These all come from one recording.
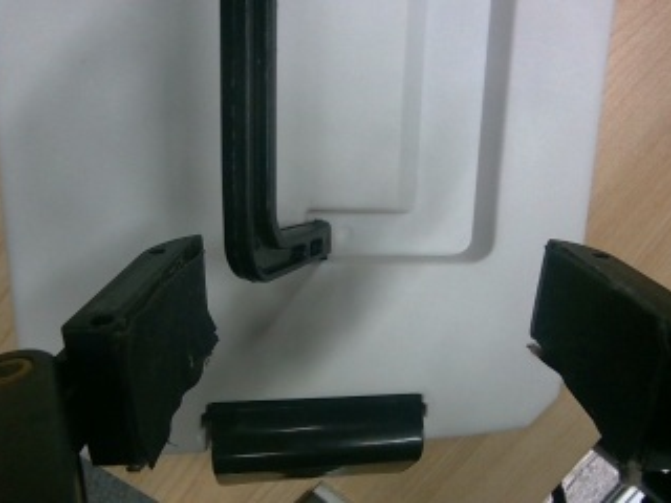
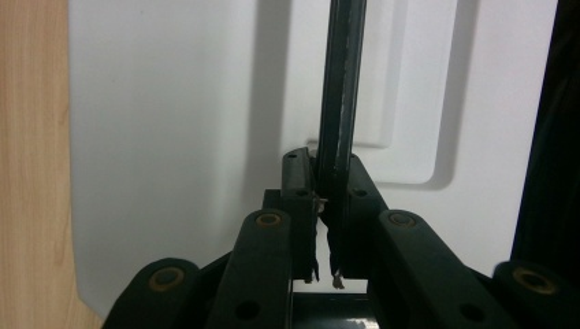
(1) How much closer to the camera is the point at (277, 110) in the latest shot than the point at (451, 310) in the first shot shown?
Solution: 4.9 cm
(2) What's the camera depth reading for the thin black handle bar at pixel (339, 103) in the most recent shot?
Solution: around 8.4 cm
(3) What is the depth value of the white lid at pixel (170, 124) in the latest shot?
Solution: around 10.5 cm
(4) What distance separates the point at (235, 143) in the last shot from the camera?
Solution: around 10.4 cm
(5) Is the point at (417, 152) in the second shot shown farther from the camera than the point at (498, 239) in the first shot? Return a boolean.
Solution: false
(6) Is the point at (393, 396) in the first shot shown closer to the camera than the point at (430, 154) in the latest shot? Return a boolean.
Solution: false
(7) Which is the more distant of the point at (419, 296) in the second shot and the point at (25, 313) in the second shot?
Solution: the point at (25, 313) in the second shot
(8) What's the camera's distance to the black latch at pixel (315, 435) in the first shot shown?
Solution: around 14.2 cm
